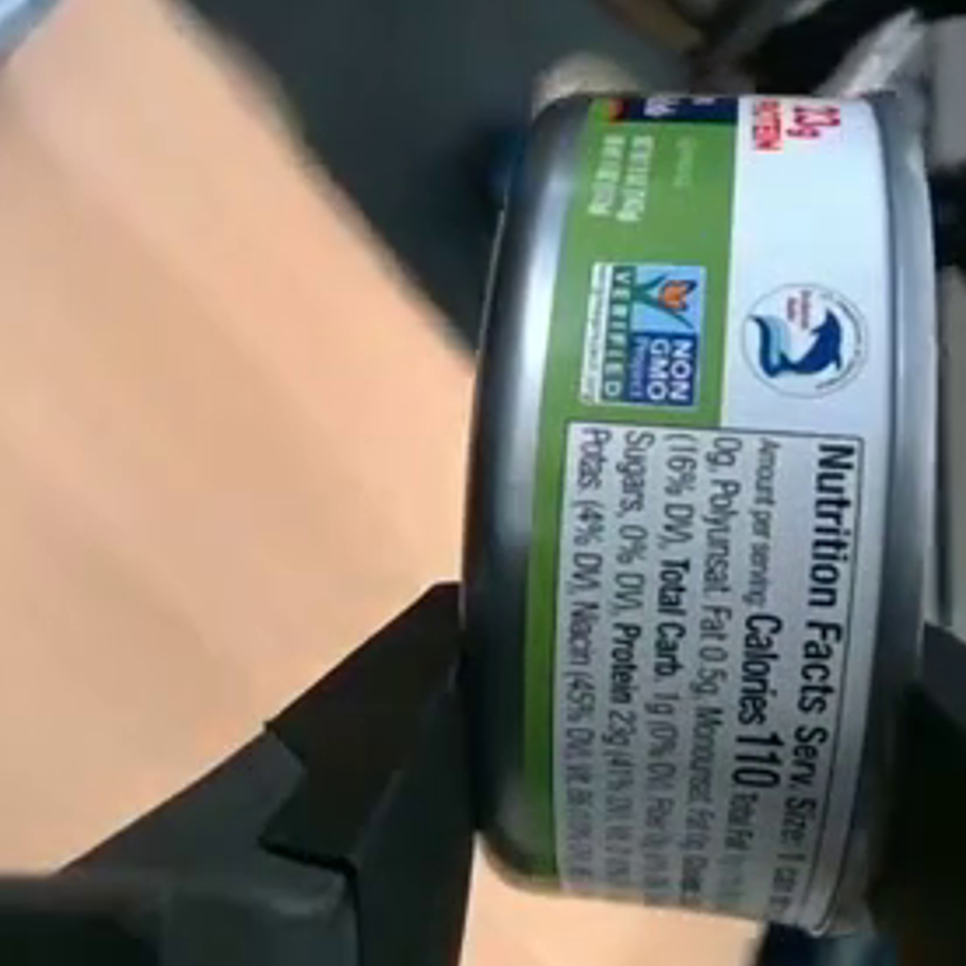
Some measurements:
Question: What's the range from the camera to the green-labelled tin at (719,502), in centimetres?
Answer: Around 8.1 centimetres

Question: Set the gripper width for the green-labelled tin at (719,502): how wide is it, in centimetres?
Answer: Around 3.3 centimetres

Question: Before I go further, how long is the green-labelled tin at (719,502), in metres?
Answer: Around 0.068 metres

